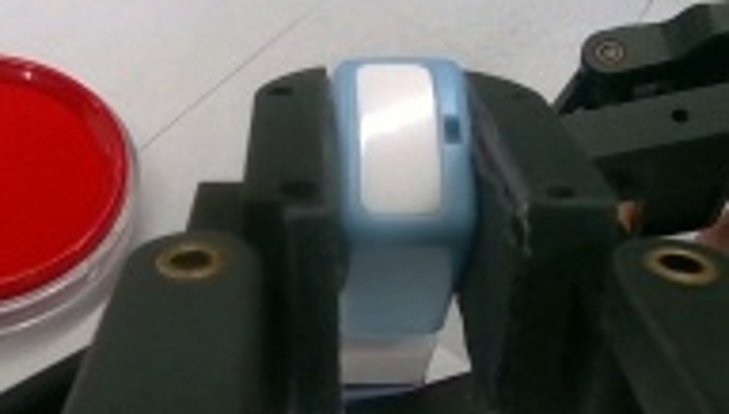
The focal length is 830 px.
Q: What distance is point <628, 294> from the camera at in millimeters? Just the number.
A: 74
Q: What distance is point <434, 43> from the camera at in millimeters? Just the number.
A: 283
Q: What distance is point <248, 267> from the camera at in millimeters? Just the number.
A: 77
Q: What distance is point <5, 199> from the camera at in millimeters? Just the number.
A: 191
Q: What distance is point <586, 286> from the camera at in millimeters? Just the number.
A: 85
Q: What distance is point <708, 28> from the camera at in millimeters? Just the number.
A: 143
